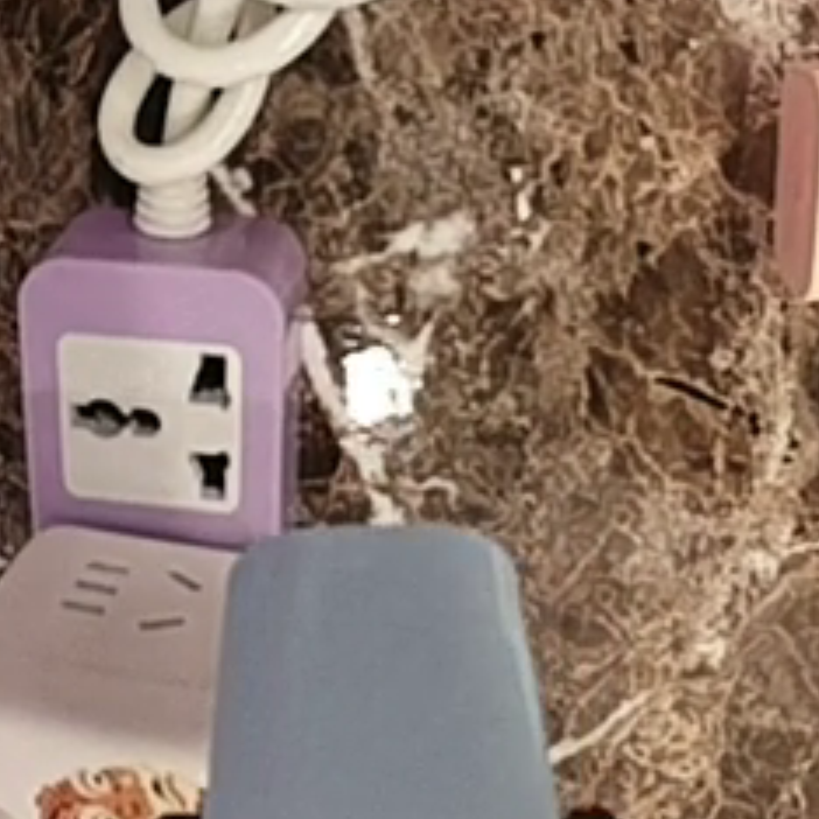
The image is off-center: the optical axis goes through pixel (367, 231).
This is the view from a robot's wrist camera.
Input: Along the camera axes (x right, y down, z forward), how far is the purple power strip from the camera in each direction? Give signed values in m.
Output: [-0.038, 0.019, 0.209]
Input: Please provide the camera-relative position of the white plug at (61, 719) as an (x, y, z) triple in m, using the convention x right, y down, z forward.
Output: [-0.046, 0.073, 0.166]
